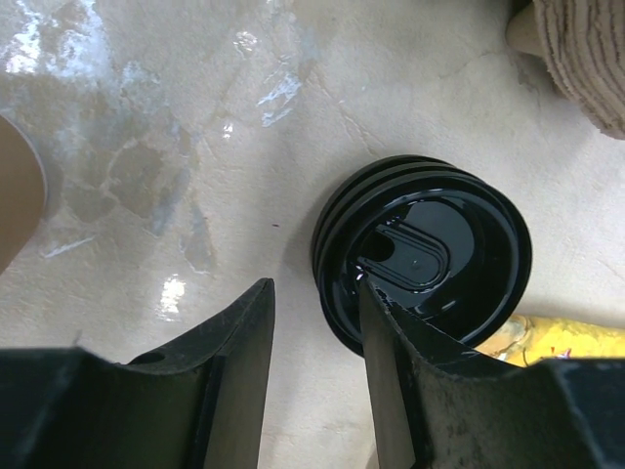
Along the viewing direction, how far away is the lid at 413,224? Answer in a sentence.
As far as I can tell, the lid at 413,224 is 7 in from the camera.
Identify whether the lid at 413,224 is left or right of the gripper in the image. Answer in a sentence.
Compared with the jaws, the lid at 413,224 is off to the right.
